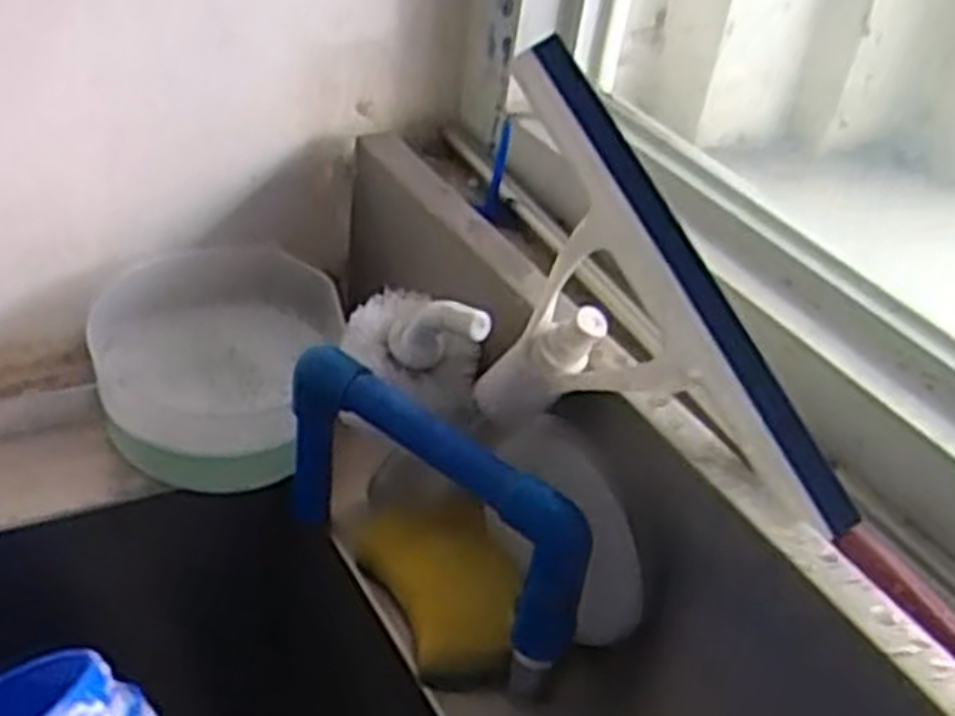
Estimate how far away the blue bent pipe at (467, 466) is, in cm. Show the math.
Edge pixels: (292, 408), (581, 594)
Real size ~ 16.8 cm
Size in pixels = sqrt((581 - 292)**2 + (594 - 408)**2) = 344 px
Focal length ~ 1080 px
Depth = focal length * real size / size in pixels = 1080 * 16.8 / 344 = 52.7 cm
